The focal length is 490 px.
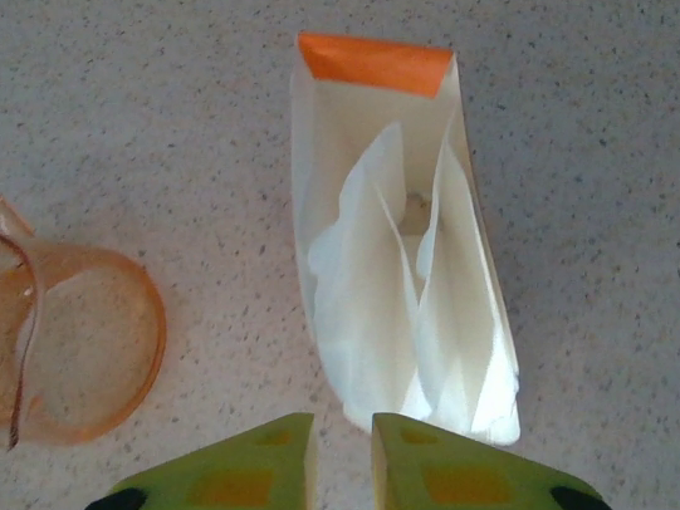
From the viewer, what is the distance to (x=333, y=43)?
0.506 feet

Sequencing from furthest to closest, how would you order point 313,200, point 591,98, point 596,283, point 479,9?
point 479,9, point 591,98, point 596,283, point 313,200

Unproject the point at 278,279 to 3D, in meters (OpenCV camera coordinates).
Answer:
(-0.034, 0.013, 0.269)

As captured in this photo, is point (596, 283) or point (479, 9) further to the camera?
point (479, 9)

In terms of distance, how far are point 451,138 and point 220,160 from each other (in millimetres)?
182

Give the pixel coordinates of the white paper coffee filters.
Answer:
(404, 299)

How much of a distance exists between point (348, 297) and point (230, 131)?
18.1 cm

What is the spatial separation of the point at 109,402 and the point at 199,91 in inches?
7.59

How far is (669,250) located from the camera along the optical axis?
0.816 feet

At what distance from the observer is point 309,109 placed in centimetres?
16.3

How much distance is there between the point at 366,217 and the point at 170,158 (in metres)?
0.191

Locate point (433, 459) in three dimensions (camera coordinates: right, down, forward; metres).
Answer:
(0.014, 0.030, 0.072)

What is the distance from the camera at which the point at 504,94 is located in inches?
11.20

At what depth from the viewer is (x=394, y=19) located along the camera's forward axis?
30.9cm

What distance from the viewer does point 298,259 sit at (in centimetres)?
15.6

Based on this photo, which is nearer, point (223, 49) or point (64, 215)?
point (64, 215)

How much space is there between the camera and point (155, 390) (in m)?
0.260

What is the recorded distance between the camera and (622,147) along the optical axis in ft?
0.876
